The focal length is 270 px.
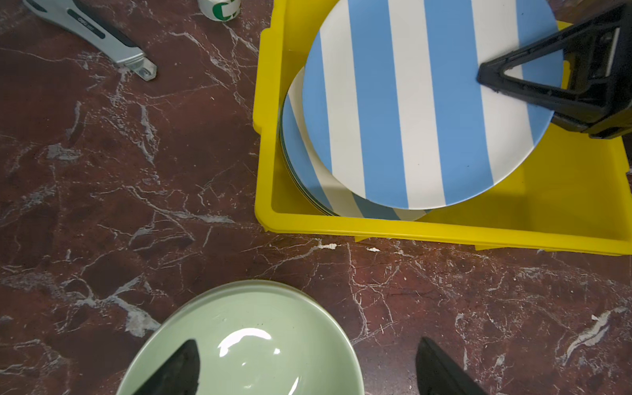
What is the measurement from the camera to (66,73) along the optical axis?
288 millimetres

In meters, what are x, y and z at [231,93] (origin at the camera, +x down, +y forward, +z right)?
(-0.118, 0.321, -0.103)

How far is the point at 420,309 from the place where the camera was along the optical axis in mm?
306

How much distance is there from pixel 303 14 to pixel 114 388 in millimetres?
393

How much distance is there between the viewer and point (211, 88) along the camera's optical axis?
0.32 meters

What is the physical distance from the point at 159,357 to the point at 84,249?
16.9cm

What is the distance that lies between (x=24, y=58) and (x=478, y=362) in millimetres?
595

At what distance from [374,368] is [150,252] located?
0.844 ft

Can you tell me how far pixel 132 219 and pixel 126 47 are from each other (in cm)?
18.2

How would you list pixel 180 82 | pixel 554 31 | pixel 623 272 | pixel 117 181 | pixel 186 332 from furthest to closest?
pixel 623 272 > pixel 180 82 > pixel 117 181 > pixel 554 31 > pixel 186 332

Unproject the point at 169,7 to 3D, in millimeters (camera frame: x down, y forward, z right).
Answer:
(-225, 332, -186)

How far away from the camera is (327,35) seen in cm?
24.3

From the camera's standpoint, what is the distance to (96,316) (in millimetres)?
243

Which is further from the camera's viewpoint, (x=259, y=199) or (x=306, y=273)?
(x=306, y=273)

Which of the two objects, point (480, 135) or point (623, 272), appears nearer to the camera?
point (480, 135)

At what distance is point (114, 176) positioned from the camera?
27.4cm

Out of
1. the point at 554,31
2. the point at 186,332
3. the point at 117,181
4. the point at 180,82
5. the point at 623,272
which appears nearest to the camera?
the point at 186,332

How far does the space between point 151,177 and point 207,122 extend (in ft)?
0.28

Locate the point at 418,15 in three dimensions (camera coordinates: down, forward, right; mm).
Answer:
(-146, 232, 87)

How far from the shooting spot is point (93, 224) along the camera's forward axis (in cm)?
26.0

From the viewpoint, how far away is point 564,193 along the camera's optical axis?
32.3 cm

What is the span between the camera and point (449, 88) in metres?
0.23
